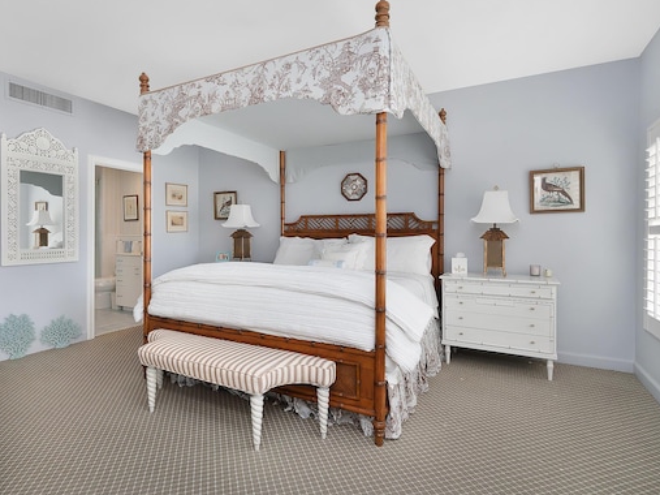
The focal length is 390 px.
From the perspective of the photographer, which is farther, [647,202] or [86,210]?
[86,210]

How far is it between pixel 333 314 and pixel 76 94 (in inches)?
155

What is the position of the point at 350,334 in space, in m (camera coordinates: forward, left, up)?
(2.36, -0.12, -0.52)

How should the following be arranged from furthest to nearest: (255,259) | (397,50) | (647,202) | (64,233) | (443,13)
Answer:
(255,259) → (64,233) → (647,202) → (443,13) → (397,50)

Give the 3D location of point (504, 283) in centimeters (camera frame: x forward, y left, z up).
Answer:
(350, -150, -30)

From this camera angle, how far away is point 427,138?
439 cm

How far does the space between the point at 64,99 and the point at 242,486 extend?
431 centimetres

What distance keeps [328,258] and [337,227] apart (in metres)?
0.84

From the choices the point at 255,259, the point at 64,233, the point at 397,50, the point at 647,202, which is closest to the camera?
the point at 397,50

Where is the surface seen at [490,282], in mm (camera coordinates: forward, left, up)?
(3551, -1396, -299)

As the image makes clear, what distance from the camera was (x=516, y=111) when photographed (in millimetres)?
4021

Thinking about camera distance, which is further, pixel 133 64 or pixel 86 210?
pixel 86 210

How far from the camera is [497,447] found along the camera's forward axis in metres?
2.35

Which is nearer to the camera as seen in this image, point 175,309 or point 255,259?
point 175,309

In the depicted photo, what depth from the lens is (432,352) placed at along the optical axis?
3.54 m

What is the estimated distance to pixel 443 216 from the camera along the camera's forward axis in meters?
4.31

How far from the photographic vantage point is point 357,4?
2623 millimetres

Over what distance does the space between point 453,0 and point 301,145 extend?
267 cm

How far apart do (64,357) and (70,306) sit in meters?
0.69

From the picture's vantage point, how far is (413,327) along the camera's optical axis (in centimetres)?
249

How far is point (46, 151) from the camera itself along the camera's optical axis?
3883 mm

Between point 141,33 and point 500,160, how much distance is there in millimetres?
3516

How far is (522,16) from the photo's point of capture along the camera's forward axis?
2.86 meters
